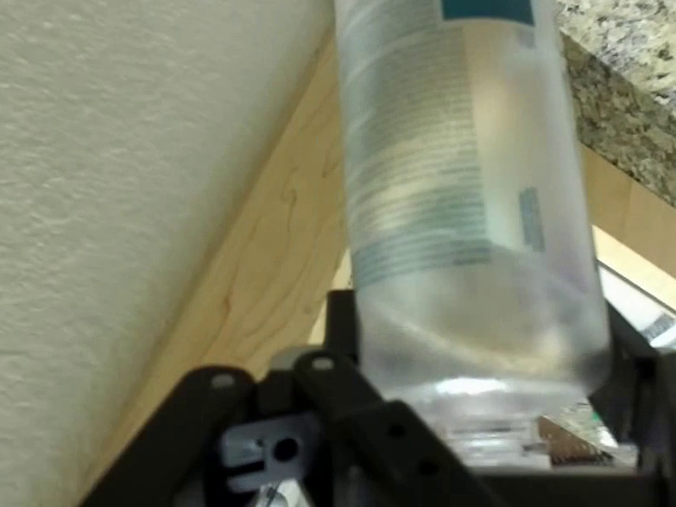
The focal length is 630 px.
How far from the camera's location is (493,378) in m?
0.13

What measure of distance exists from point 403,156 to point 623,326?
6.2 cm

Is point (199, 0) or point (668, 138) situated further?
point (668, 138)

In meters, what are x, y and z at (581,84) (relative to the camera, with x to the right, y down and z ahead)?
(0.165, -0.114, 0.425)

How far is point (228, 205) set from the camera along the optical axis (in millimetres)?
351

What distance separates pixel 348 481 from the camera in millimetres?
99

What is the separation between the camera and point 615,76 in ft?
1.45

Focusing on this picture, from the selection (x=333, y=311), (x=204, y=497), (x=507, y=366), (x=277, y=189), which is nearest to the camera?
(x=204, y=497)

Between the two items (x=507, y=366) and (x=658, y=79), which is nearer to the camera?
(x=507, y=366)

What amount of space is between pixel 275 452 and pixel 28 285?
0.24 meters

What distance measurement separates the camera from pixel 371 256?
0.472 feet

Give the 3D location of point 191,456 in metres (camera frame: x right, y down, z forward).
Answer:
(-0.022, 0.030, 0.095)

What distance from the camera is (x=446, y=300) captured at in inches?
5.18

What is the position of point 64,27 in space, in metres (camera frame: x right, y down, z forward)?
(-0.142, -0.118, 0.334)

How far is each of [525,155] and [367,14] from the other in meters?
0.05

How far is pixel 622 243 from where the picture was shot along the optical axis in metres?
0.40

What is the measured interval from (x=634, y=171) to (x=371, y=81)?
0.33 metres

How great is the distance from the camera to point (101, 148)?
0.33 meters

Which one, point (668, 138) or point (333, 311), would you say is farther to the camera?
point (668, 138)

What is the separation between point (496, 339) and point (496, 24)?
0.238 ft

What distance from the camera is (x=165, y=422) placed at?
104 millimetres

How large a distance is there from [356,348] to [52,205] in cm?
24.0

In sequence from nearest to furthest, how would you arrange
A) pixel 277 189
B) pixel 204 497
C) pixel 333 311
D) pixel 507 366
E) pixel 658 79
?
pixel 204 497 < pixel 507 366 < pixel 333 311 < pixel 277 189 < pixel 658 79
